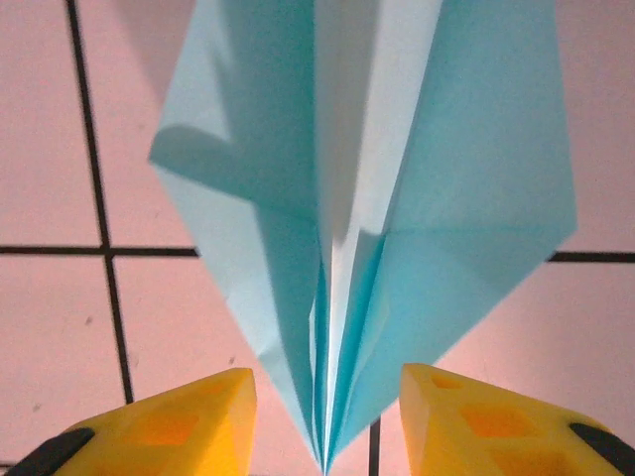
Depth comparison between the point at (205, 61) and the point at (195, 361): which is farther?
The point at (195, 361)
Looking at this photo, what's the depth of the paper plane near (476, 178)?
12.6 cm
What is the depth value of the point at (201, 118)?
12.8 cm
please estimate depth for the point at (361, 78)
11.3 cm
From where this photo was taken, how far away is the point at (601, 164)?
12.3 cm
